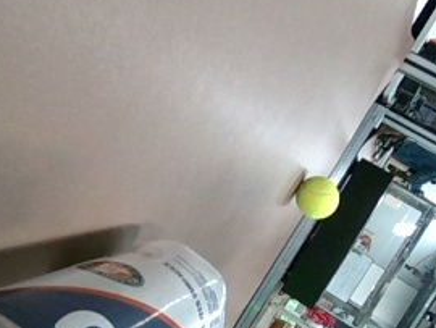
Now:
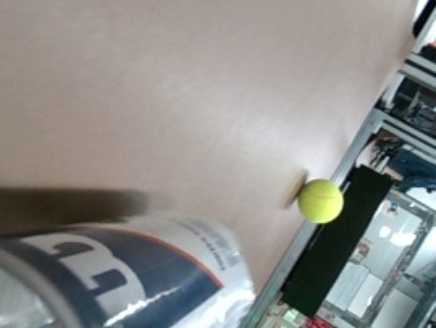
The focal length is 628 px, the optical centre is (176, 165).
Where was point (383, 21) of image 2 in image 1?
[382, 23]
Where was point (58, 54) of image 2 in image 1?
[76, 100]
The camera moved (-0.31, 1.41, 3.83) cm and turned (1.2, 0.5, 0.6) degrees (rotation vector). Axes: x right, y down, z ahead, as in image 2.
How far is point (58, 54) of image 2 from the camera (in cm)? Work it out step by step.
In image 1: (76, 100)
Lens distortion: small
With the camera's turn undone = (76, 100) rotated by (-1.2, -0.5, -0.6) degrees = (70, 114)
Disparity in y = 114 - 54 = 60 px
Pixels from centre = 114 - 165 = -51 px
Depth = (focal length * move down - pixels from centre * move ahead) / disparity = (628 * 1.41 - (-51) * 3.83) / 60 = (885.48 - (-195.33)) / 60 = 1080.81 / 60 = 18.0 cm
